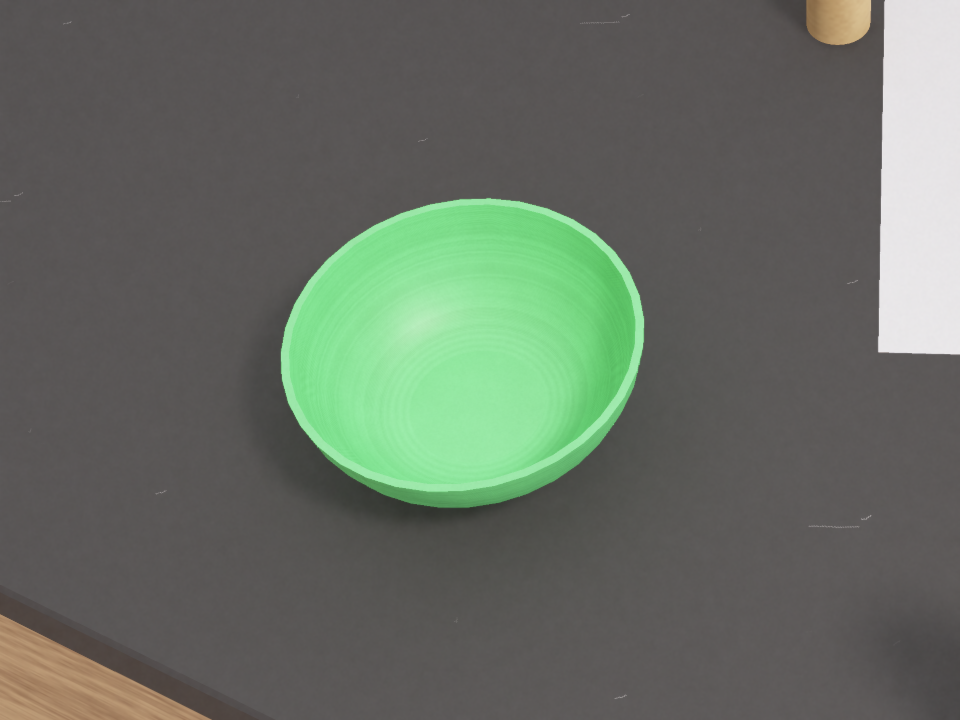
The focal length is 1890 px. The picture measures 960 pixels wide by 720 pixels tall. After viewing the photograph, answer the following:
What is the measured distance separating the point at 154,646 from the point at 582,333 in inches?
7.74

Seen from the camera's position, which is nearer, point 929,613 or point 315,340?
point 929,613

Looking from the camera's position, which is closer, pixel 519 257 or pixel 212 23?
pixel 519 257

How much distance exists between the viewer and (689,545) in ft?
2.212

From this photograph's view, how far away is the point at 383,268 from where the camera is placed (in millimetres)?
730

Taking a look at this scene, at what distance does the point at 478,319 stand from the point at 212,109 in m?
0.183

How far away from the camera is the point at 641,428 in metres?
0.707

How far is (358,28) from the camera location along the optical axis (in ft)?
2.819

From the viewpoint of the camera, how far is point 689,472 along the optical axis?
69.2 cm

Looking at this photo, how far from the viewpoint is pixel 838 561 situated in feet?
2.172

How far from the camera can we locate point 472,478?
27.49 inches

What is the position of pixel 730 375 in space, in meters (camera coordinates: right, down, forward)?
(0.095, 0.006, 0.716)

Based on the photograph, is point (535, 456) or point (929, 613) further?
point (535, 456)

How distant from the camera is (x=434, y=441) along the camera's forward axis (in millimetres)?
712

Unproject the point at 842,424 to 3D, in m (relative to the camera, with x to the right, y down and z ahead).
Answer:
(0.133, 0.024, 0.696)

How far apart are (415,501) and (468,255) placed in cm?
11.8

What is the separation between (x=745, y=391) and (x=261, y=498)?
0.186 m

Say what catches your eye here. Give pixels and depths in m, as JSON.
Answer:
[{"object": "bowl", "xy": [464, 351], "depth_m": 0.735}]
